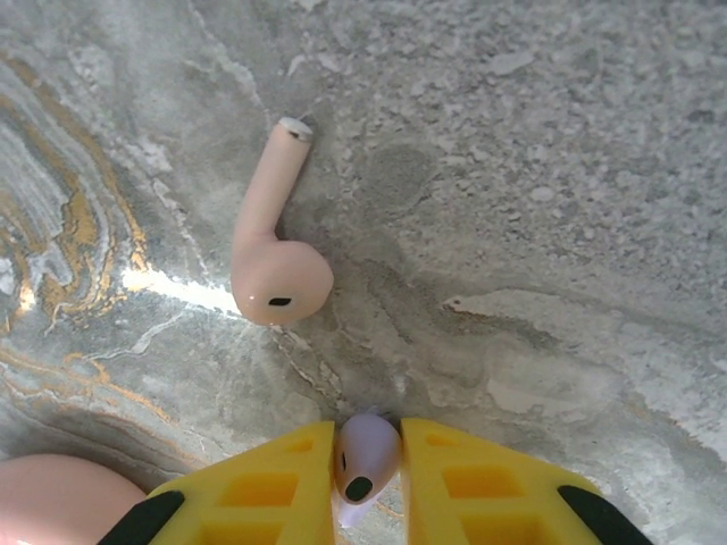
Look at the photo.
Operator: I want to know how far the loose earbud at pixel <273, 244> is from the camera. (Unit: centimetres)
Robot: about 7.0 centimetres
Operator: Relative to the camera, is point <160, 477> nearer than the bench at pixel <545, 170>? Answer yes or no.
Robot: no
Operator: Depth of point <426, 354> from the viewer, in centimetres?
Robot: about 8.4 centimetres
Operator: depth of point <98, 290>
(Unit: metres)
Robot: about 0.085 metres
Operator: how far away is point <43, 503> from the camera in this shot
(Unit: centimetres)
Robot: about 9.0 centimetres
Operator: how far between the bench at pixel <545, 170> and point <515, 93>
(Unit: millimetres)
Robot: about 13 millimetres
